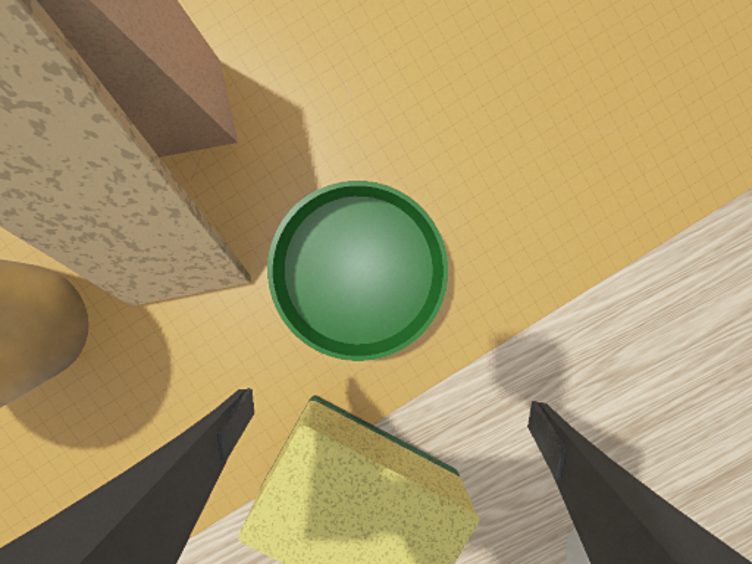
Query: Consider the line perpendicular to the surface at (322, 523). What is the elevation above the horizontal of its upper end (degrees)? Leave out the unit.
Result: 90
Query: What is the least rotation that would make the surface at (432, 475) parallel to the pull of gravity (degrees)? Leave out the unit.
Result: 0
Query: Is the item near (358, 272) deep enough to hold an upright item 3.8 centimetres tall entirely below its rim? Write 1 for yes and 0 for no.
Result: 0
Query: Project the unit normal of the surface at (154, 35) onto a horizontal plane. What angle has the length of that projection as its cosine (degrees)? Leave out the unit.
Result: 0
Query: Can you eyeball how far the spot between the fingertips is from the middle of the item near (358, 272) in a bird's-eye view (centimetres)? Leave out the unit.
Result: 4.1
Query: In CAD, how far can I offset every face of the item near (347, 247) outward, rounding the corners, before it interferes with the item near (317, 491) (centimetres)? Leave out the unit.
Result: 2.7
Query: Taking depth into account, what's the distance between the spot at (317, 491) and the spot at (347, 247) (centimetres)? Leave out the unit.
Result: 11.1
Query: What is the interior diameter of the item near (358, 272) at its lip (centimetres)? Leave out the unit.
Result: 7.9
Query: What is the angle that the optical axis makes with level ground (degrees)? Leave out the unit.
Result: 86
